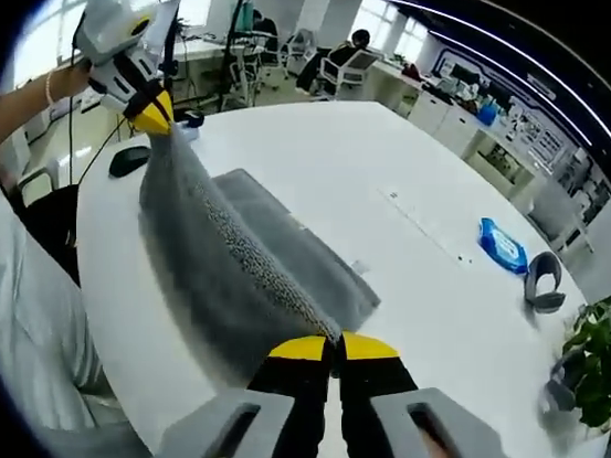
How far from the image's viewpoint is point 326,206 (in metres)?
0.411

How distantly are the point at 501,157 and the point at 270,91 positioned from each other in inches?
187.72

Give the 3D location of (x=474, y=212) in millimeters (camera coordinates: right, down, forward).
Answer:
(475, -48, 535)

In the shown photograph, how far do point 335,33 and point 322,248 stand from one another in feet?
15.033

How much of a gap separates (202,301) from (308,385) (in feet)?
0.712

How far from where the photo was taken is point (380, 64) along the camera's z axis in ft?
9.324

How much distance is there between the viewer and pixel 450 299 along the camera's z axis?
32.8 cm

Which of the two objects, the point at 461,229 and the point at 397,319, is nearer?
the point at 397,319

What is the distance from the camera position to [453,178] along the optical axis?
634 mm

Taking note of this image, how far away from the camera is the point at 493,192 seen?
0.679 meters

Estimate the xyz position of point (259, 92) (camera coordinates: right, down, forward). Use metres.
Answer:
(-0.658, -1.827, 2.708)

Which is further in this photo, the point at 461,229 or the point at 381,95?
the point at 381,95

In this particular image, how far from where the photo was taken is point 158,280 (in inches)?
10.12

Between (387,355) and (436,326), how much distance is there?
286 millimetres

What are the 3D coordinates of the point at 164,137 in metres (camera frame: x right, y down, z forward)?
(-0.170, -0.107, 0.225)

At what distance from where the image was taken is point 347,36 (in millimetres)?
3283

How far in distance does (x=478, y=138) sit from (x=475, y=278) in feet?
9.105

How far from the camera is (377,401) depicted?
0.175ft

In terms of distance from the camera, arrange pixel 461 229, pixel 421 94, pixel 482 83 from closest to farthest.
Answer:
pixel 461 229, pixel 421 94, pixel 482 83

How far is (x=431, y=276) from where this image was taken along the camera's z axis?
355 millimetres

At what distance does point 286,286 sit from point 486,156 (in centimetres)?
514.3

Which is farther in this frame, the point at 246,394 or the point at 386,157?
the point at 386,157

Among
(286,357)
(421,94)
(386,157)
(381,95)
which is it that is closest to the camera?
(286,357)
